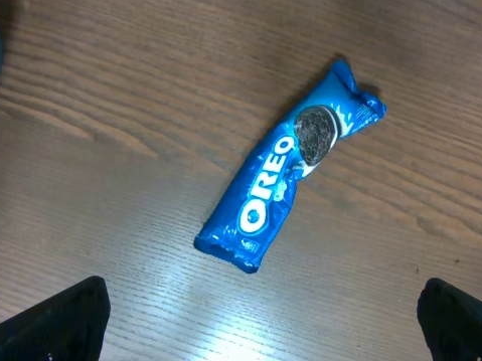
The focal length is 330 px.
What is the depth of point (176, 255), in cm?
29.8
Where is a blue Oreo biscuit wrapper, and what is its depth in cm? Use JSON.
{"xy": [338, 109], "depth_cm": 26.1}
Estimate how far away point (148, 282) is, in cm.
29.9
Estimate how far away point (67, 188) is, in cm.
29.2
